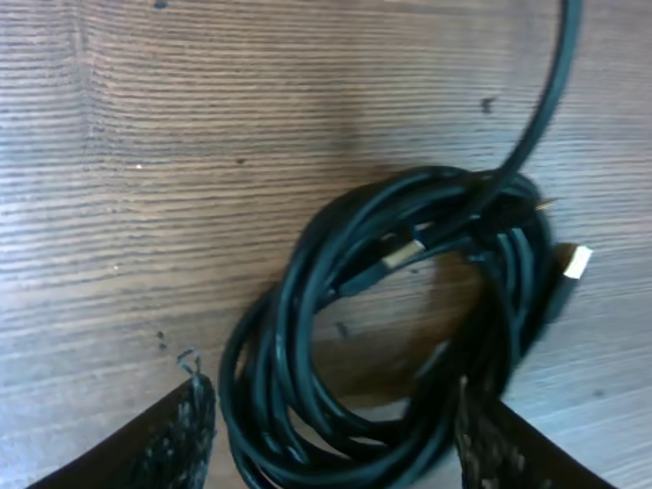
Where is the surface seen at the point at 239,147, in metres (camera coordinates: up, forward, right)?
(0.033, 0.149, -0.029)

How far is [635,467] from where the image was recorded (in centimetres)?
24.4

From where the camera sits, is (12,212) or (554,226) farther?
(554,226)

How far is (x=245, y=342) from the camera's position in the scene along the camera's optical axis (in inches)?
6.06

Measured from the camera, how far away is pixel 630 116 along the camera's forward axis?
19.9 centimetres

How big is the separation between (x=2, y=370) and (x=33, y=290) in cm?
2.7

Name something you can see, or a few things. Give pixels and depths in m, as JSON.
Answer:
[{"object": "coil", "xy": [270, 341], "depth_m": 0.134}, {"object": "USB plug", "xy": [572, 262], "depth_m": 0.165}]

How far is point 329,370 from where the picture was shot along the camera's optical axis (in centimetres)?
17.3

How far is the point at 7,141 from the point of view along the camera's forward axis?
0.130 metres

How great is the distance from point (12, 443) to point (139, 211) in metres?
0.085

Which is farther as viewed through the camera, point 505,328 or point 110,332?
point 505,328

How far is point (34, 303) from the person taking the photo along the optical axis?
0.139m

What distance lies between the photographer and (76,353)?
14.5 cm

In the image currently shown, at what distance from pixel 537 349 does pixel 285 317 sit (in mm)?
138

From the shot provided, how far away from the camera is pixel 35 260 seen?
137 millimetres

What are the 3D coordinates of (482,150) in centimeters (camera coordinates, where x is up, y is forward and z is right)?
(3.9, 17.8, 6.4)

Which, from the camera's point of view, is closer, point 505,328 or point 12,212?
point 12,212

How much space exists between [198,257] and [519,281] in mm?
118
